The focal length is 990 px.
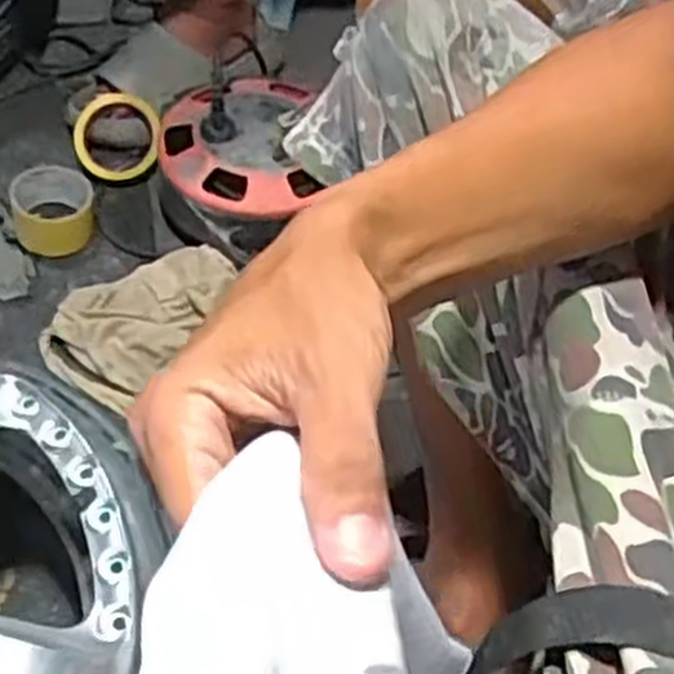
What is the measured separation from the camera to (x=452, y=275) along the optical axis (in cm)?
37.4

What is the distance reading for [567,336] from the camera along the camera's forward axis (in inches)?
17.45

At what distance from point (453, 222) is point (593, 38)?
11.5 cm

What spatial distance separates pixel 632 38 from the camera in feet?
1.374

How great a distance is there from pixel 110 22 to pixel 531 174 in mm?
1019

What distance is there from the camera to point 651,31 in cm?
41.9

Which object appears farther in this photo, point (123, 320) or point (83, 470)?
point (123, 320)

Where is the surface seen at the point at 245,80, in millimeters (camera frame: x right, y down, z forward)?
(-96, -266, 1043)

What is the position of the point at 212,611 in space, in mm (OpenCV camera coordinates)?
(-29, 63, 223)

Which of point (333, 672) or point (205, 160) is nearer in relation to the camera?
point (333, 672)

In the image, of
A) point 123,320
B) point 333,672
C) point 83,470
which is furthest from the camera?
point 123,320

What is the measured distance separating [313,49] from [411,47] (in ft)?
2.217

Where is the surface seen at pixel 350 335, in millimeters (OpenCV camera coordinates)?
(4, 0, 292)

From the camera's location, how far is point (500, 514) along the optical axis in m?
0.658

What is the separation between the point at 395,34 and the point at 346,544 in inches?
14.52

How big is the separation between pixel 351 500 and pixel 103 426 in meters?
0.481

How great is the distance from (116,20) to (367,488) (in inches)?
45.36

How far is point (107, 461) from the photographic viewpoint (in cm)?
68.3

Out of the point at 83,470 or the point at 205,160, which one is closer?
the point at 83,470

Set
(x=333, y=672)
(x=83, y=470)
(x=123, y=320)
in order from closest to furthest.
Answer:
(x=333, y=672) → (x=83, y=470) → (x=123, y=320)

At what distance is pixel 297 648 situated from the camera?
22.7 cm

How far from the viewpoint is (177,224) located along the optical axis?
41.17 inches

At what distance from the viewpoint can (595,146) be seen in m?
0.405
